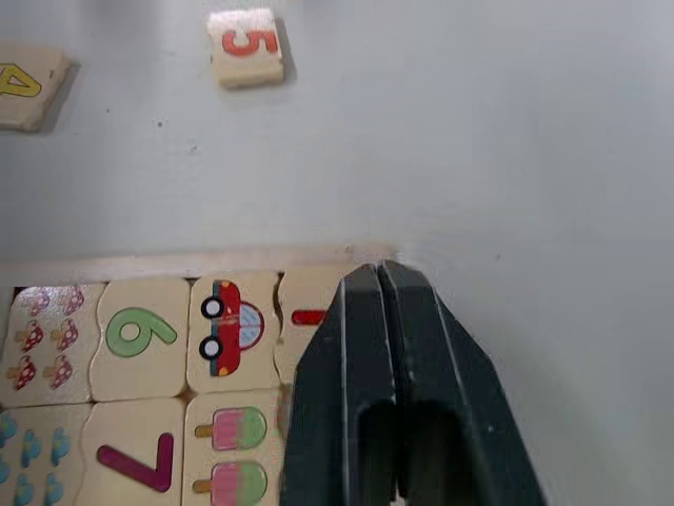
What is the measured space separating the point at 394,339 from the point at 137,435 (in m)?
0.089

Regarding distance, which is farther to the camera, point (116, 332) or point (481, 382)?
point (116, 332)

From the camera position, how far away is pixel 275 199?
0.144 meters

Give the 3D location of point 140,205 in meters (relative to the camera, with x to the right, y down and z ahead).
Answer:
(-0.067, -0.016, 0.143)

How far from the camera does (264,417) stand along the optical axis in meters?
0.119

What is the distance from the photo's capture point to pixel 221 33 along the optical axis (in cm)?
16.2

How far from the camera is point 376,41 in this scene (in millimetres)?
165

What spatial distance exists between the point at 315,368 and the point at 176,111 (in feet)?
0.415

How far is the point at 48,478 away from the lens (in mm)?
114

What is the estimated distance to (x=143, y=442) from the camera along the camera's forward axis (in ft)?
0.382

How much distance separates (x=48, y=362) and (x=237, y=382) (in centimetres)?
5.8

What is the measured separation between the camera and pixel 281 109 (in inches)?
6.10

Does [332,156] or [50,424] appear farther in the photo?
[332,156]

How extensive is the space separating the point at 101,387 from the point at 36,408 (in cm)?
1.9

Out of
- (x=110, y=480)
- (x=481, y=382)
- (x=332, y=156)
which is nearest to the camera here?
(x=481, y=382)

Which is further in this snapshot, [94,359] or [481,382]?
[94,359]

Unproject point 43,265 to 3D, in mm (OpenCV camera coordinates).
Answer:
(-96, 4, 135)

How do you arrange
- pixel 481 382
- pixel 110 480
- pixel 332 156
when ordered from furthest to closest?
pixel 332 156, pixel 110 480, pixel 481 382

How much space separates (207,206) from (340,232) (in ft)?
0.153

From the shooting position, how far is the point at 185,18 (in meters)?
0.168

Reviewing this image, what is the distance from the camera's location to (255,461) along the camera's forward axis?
4.57 inches

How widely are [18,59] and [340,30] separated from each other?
4.90 inches

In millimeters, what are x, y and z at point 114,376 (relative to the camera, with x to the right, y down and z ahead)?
(-66, 37, 122)
